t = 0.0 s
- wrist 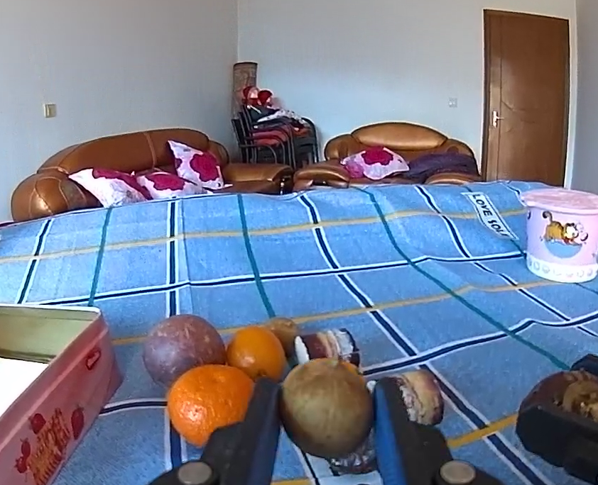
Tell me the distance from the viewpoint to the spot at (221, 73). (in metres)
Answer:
4.24
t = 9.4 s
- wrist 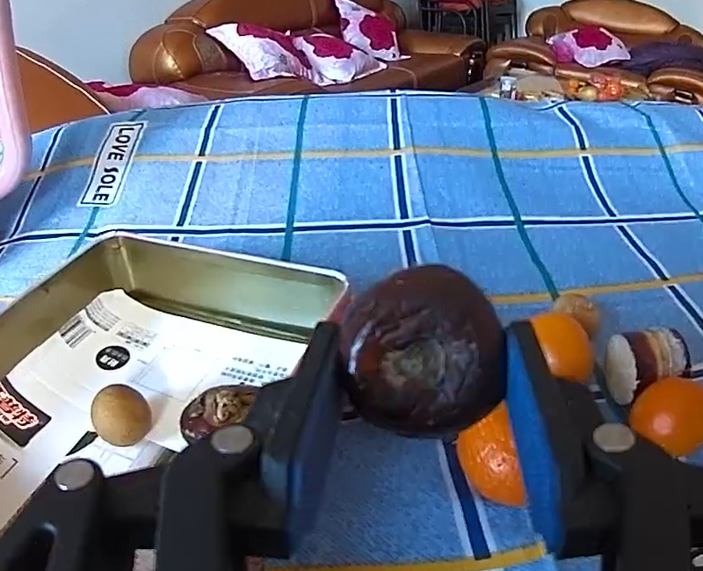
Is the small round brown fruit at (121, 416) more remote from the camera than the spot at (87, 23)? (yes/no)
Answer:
no
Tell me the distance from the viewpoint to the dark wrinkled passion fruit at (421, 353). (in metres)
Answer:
0.11
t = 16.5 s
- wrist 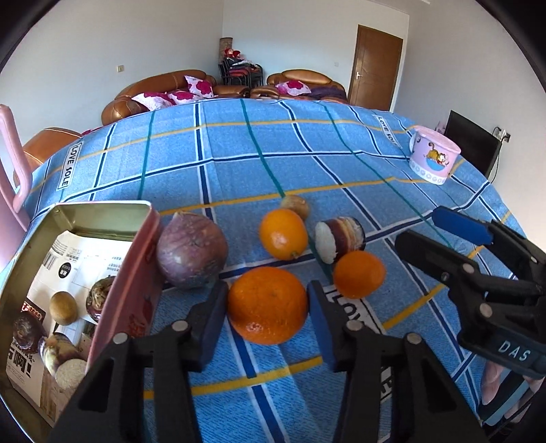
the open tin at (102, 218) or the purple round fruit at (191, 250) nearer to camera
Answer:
purple round fruit
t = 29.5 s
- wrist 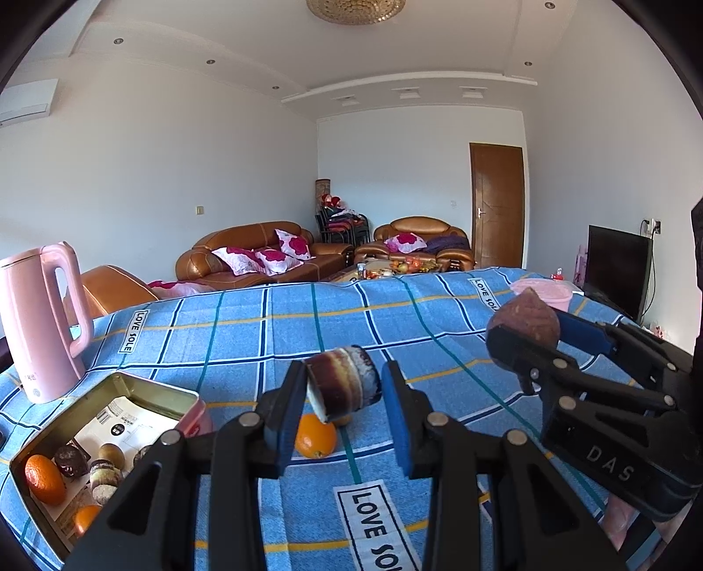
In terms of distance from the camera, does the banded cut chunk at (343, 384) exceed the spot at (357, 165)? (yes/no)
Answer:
no
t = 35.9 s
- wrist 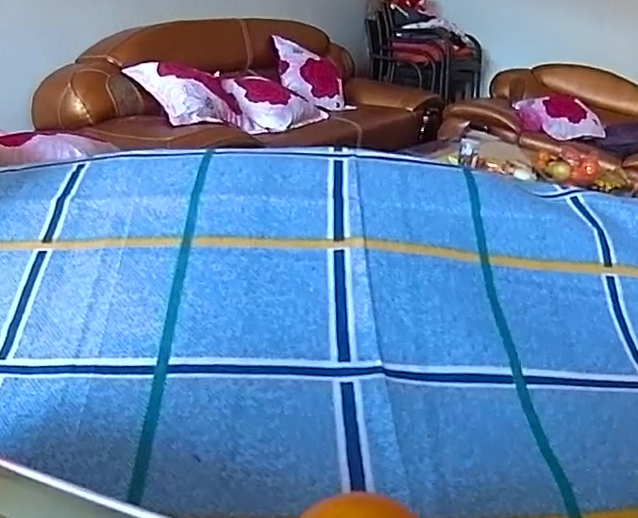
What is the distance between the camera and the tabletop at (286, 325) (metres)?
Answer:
0.26
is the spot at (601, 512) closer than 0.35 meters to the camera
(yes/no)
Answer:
yes
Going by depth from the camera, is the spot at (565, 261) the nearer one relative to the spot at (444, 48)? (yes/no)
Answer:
yes
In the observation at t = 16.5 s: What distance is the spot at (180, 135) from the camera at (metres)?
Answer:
0.26
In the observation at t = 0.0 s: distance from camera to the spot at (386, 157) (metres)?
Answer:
3.50
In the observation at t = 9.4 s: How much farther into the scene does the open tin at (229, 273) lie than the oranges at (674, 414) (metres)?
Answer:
0.09
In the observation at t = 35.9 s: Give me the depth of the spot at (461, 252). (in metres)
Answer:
0.30
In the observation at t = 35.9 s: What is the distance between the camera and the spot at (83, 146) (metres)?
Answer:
1.34
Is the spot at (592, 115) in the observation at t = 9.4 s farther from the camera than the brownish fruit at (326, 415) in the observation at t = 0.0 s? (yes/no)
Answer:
yes
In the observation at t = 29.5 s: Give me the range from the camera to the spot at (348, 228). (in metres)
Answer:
3.84
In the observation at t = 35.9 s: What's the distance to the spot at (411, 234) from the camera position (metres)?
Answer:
0.30
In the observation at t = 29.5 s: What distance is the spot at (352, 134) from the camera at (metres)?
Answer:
3.95
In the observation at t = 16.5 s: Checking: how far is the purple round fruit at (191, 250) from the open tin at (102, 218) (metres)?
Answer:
0.11
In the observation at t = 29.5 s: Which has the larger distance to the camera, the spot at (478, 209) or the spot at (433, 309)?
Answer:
spot at (478, 209)
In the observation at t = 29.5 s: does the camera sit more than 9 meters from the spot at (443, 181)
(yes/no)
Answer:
no
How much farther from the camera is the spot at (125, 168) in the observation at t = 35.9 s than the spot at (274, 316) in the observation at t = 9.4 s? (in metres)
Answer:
0.06
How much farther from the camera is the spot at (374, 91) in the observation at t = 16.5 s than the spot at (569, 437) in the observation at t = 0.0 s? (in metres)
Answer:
2.81
